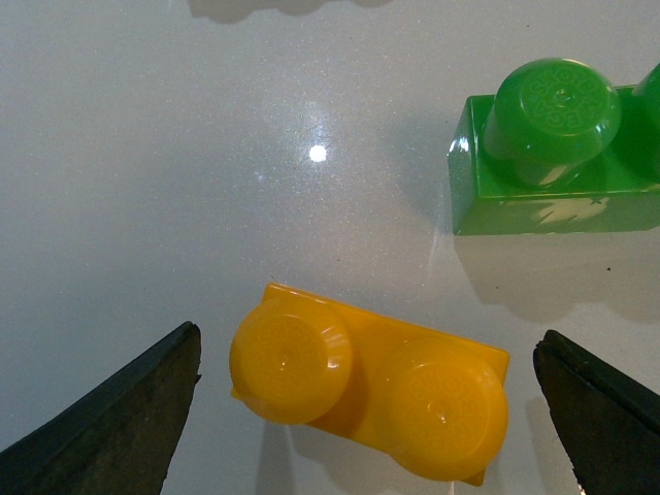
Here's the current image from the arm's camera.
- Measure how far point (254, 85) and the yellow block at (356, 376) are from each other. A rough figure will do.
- 0.13 meters.
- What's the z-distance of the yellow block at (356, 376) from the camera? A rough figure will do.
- 0.09 meters.
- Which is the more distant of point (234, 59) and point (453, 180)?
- Point (234, 59).
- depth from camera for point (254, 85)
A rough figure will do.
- 0.17 meters.
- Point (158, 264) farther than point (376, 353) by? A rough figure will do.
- 0.07 meters.
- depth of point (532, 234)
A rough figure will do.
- 0.14 meters.
